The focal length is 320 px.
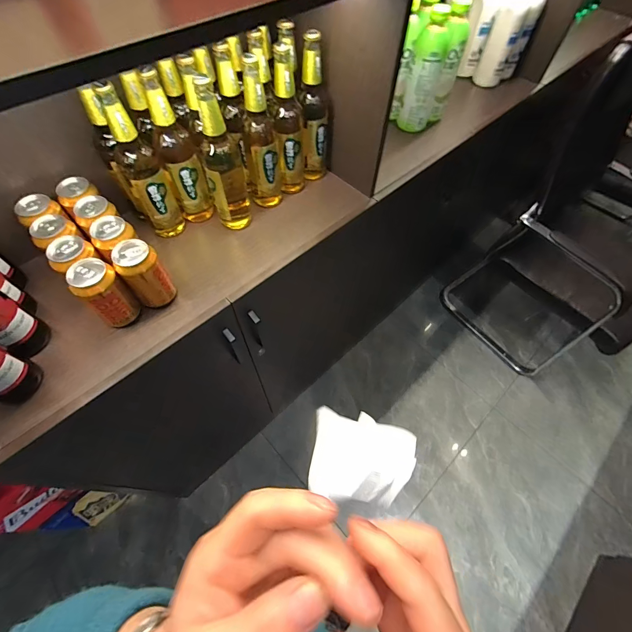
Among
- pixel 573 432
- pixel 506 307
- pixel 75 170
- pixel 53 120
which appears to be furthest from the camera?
pixel 506 307

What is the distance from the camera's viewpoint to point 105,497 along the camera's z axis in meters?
1.085

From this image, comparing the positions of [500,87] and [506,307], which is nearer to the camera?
[500,87]

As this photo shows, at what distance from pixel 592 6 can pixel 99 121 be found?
196.1 cm

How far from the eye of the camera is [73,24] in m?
0.398

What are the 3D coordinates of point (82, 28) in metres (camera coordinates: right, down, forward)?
(-0.292, -0.360, 0.406)

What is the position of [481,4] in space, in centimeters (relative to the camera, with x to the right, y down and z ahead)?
(46.4, -87.1, 90.6)

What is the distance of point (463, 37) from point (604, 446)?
5.278 feet

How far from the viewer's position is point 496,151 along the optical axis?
50.78 inches

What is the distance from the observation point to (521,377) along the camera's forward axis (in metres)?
1.478

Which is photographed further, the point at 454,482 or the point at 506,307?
the point at 506,307

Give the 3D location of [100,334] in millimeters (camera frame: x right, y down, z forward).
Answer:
(-368, 32, 552)

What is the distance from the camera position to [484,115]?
3.341ft

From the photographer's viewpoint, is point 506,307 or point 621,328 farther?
point 506,307

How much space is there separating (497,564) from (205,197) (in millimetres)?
1495

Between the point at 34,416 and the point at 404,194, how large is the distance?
114.0cm

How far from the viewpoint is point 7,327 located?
47.9 centimetres

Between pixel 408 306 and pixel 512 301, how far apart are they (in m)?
0.542

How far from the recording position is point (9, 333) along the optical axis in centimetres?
48.6

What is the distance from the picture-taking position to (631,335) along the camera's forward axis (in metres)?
1.156

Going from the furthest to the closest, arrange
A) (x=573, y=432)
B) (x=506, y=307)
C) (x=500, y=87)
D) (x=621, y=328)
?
(x=506, y=307) → (x=573, y=432) → (x=621, y=328) → (x=500, y=87)

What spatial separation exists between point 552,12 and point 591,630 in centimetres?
174.6

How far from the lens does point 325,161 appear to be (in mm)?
749
